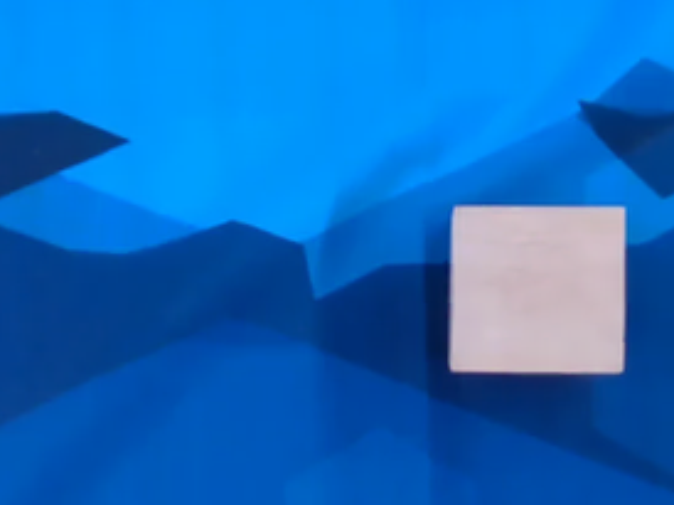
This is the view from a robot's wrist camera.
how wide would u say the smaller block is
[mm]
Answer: 60 mm
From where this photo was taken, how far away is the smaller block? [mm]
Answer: 387 mm
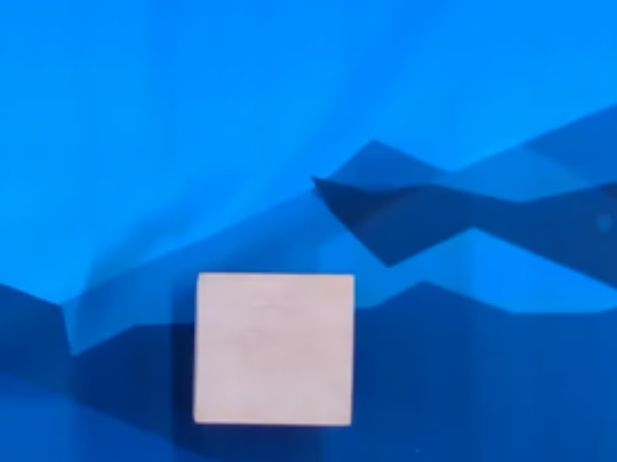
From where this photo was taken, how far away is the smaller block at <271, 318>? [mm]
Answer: 391 mm
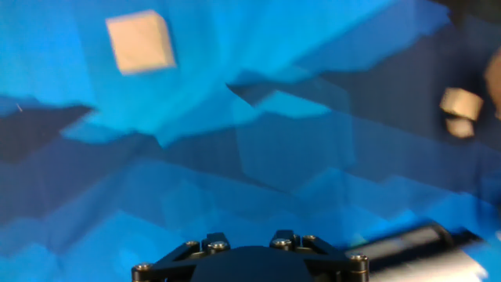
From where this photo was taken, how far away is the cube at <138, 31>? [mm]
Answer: 422 mm
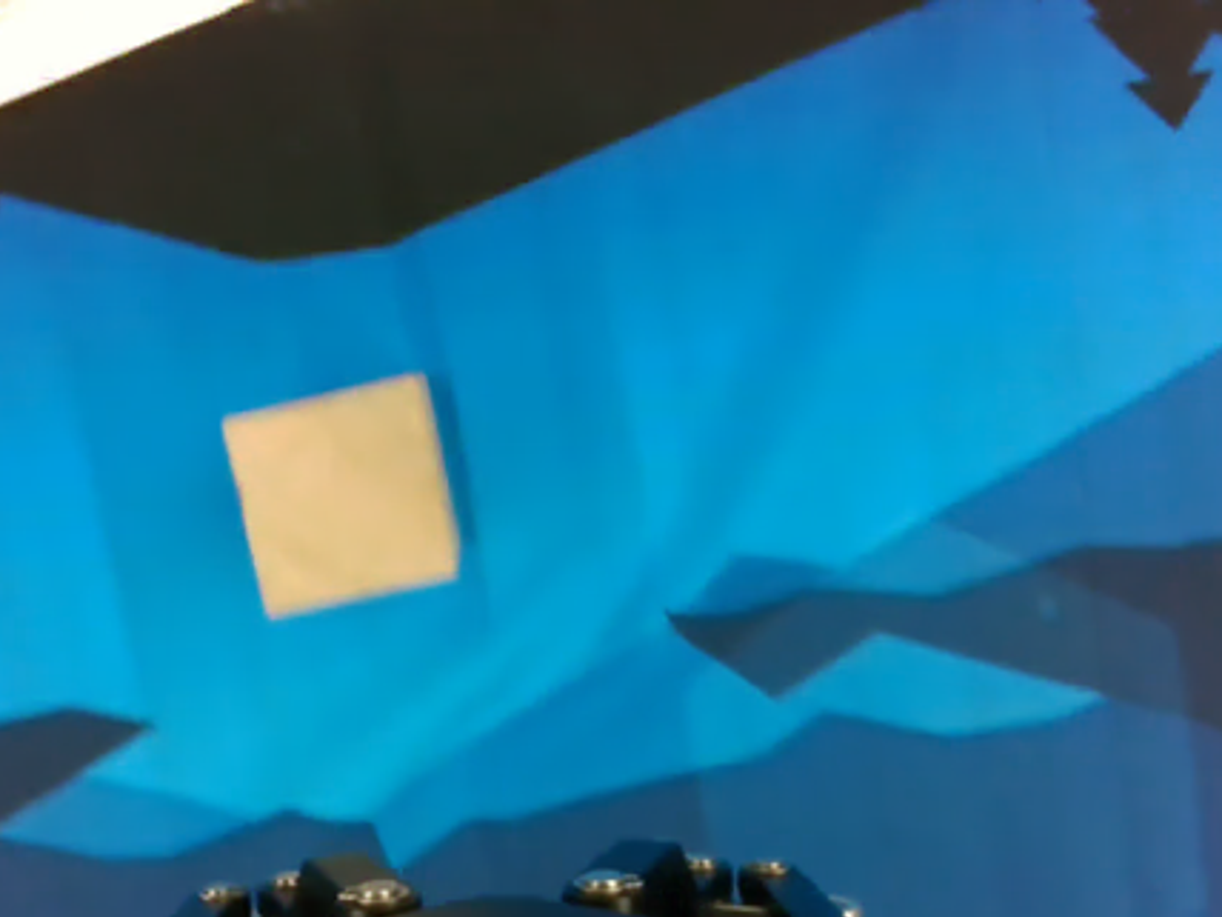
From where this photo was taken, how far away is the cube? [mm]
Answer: 374 mm
